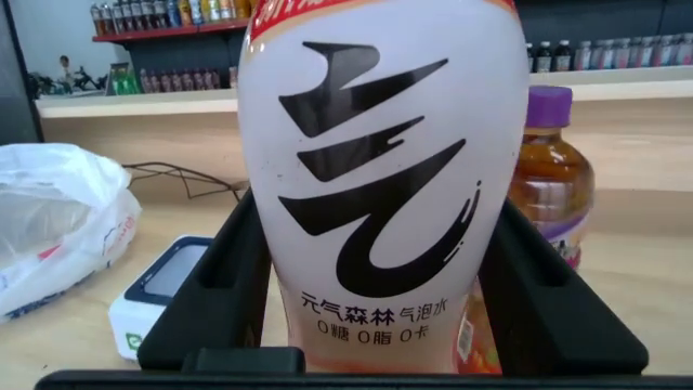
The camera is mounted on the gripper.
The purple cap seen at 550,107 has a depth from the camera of 6.9 in.
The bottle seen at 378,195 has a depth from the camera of 2.8 in.
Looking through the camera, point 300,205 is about 3.0 in away.
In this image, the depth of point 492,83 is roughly 2.6 in.
